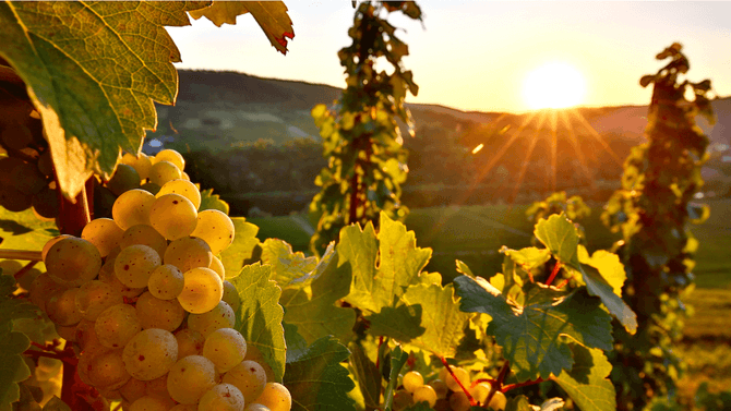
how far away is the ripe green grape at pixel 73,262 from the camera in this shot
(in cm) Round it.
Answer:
17 centimeters
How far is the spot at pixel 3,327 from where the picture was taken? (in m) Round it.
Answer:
0.17 meters
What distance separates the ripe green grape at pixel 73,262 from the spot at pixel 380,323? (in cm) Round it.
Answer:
11 centimeters
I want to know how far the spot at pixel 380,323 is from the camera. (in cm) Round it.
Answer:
23 centimeters
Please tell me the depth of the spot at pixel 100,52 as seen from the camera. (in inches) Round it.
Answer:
6 inches
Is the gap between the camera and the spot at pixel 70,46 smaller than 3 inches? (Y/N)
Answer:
N
